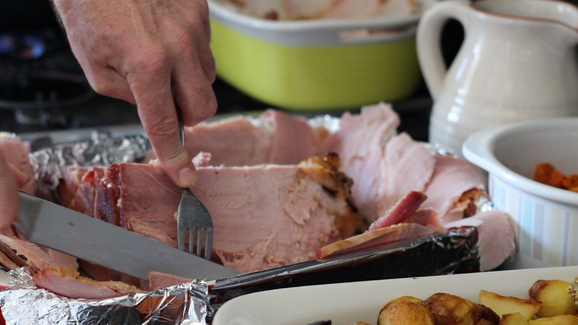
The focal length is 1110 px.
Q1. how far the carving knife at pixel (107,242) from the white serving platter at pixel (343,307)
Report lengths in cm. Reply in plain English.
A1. The distance from the carving knife at pixel (107,242) to the white serving platter at pixel (343,307) is 18.7 cm.

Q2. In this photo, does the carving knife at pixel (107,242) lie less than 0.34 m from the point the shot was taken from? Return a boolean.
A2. false

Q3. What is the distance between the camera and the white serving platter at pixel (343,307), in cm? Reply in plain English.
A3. Along the camera's viewing axis, the white serving platter at pixel (343,307) is 66.9 cm out.

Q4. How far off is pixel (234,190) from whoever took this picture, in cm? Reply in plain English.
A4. In this image, the depth of pixel (234,190) is roughly 87.9 cm.

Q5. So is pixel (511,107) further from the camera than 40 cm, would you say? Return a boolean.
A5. true

